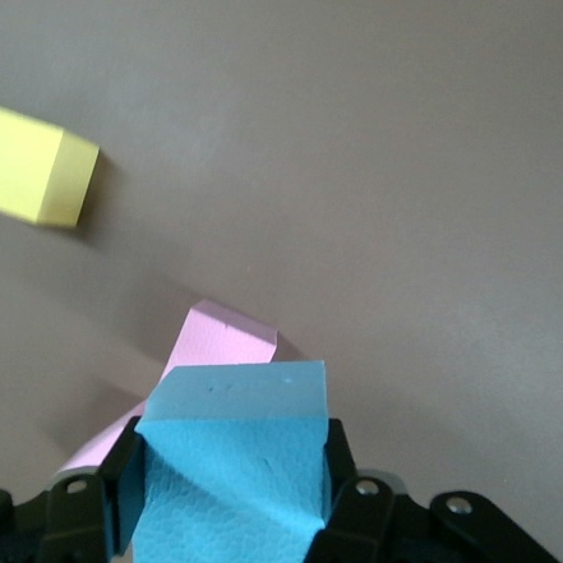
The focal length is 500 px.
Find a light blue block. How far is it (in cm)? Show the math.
Position in the image: (238, 488)
Opposite edges: (146, 467), (324, 467)
Size in the image = 324 − 146 = 178 px
Physical size ≈ 5.0 cm
Depth = focal length × physical size / size in the image = 500 × 5.0 / 178 = 14.0 cm
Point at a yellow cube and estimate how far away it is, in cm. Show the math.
Position in the image: (27, 169)
Opposite edges: (10, 214), (40, 122)
Size in the image = √((40 − 10)² + (214 − 122)²) = 97 px
Physical size ≈ 6.3 cm
Depth = focal length × physical size / size in the image = 500 × 6.3 / 97 = 32.5 cm
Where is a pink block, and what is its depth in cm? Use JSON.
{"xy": [217, 335], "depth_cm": 31.6}
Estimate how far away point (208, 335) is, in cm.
31.6
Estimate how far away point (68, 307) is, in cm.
38.5
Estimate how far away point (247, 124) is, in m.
0.37
